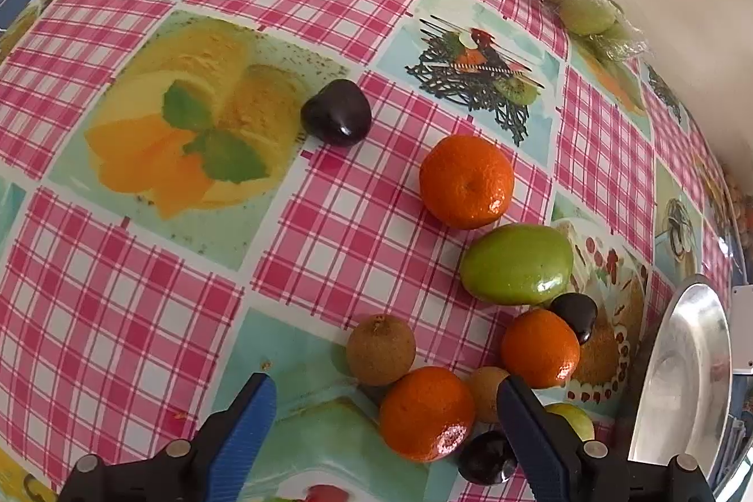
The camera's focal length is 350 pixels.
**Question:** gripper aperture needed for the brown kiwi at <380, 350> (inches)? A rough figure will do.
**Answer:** 1

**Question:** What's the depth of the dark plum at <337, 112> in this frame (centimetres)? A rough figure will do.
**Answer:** 13

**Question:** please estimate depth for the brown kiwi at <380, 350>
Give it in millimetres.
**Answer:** 119

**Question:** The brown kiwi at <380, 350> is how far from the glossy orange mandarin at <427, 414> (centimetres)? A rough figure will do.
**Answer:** 3

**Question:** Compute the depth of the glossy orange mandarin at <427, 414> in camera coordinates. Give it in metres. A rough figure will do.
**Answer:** 0.11

